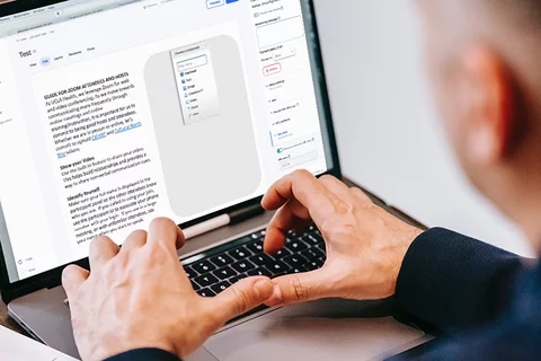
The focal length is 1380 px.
Camera distance of the laptop keyboard at pixel <251, 262>?
1: 190.5 cm 2: 114.9 cm

2: 114.9 cm

